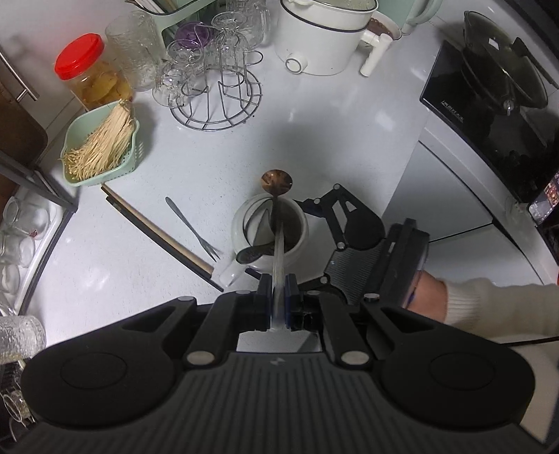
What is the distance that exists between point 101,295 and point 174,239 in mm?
156

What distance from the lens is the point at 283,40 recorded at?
0.413 metres

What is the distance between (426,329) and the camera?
7.1 centimetres

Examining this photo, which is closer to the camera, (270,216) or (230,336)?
(230,336)

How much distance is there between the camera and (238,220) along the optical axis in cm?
26.6

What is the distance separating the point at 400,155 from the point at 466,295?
0.311 metres

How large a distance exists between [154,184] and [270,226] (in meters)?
0.236

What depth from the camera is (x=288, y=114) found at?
1.448ft

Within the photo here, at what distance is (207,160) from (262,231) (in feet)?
0.676

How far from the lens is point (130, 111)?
32.0cm

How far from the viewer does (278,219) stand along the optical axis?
26.2 cm

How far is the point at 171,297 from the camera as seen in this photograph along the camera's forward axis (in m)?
0.353

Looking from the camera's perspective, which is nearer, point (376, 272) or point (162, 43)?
point (376, 272)

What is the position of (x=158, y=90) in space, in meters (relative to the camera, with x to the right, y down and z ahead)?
(-0.234, -0.261, 0.420)

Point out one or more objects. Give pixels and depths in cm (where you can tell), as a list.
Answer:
- mug (269, 233)
- wire glass rack (216, 94)
- red-lidded jar (90, 73): 27.5 cm
- white worktop (121, 262): 35.2 cm
- small fork (193, 229): 37.8 cm

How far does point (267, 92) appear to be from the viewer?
1.465 ft

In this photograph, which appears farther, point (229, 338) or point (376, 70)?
point (376, 70)

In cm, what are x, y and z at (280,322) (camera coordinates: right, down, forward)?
(0.0, 4.2, 11.2)
